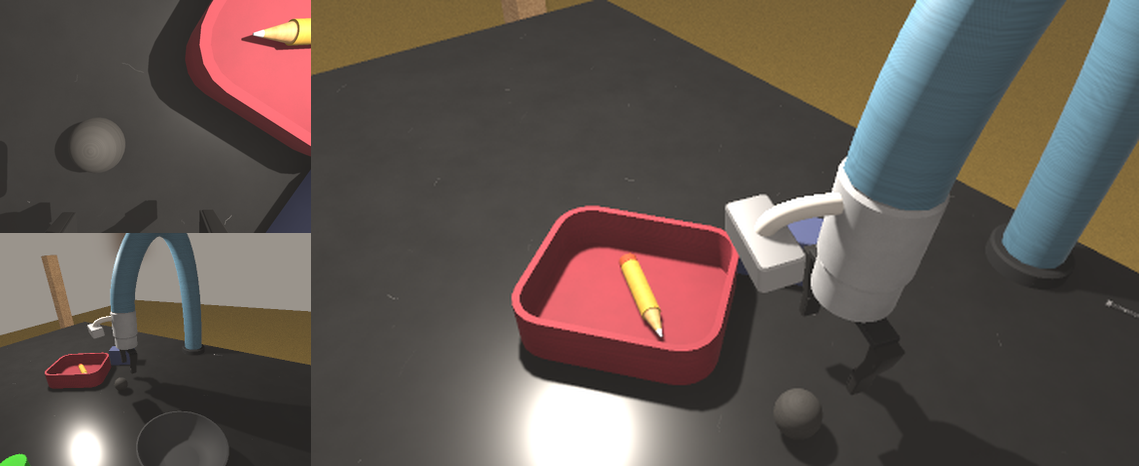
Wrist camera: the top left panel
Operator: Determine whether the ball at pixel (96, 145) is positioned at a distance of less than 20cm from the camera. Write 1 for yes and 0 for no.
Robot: 1
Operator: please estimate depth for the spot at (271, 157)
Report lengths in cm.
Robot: approximately 18.1cm
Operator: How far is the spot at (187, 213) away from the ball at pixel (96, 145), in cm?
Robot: approximately 10.3cm
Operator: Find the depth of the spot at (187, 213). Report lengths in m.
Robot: approximately 0.183m
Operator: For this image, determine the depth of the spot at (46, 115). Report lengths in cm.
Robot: approximately 17.2cm
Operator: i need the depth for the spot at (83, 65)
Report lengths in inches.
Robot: approximately 6.7in
